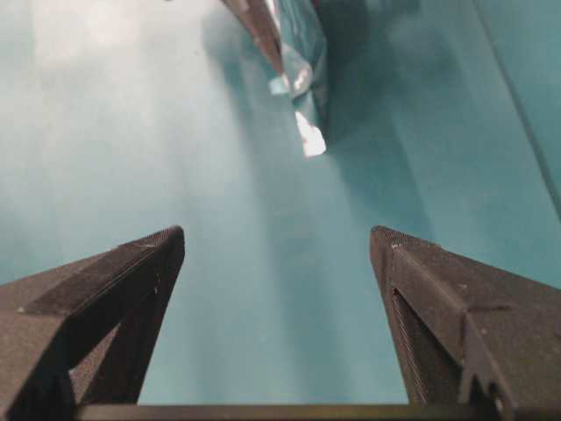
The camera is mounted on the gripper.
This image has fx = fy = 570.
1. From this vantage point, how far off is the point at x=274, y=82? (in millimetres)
424 millimetres
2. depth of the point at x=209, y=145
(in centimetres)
42.2 centimetres
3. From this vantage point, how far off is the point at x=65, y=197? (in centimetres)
43.5 centimetres
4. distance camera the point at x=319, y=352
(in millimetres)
372 millimetres
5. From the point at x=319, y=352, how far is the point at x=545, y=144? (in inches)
7.9 inches
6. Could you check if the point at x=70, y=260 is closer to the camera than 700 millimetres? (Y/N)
Y
